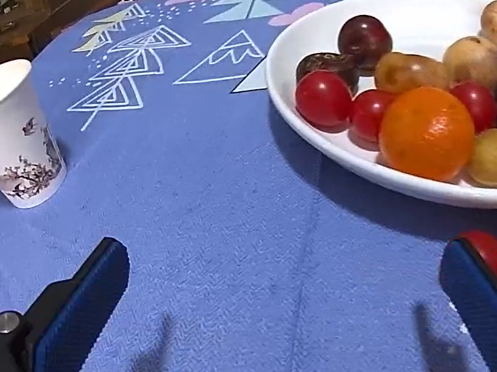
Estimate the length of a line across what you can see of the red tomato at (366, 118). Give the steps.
Actual span ≈ 2.7 cm
Endpoints: (358, 137), (378, 90)
Span in pixels = √((378 - 358)² + (137 - 90)²) = 51 px
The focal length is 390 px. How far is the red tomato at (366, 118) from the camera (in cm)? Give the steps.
Depth = focal length × actual span / span in pixels = 390 × 2.7 / 51 = 20.6 cm
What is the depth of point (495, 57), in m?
0.213
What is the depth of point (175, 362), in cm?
13.7
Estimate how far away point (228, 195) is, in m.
0.211
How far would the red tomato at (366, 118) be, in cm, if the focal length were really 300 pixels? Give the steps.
Depth = focal length × actual span / span in pixels = 300 × 2.7 / 51 = 15.9 cm
